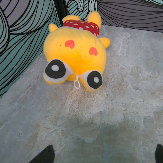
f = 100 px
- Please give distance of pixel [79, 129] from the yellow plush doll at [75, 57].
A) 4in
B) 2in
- A) 4in
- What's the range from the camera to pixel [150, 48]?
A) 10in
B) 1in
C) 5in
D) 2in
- A) 10in
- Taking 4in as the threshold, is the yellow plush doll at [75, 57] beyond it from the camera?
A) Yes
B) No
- A) Yes
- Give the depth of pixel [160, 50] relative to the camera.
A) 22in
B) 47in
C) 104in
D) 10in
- D) 10in
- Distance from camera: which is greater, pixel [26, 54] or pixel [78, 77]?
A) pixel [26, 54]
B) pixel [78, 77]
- A) pixel [26, 54]
